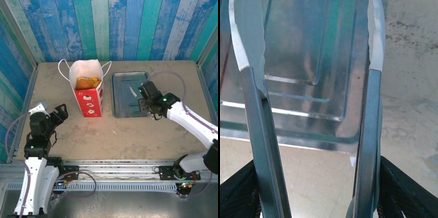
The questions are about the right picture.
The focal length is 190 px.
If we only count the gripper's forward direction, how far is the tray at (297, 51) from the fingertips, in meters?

Around 0.203 m forward.

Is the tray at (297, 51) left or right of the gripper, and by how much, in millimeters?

32 mm left, roughly.

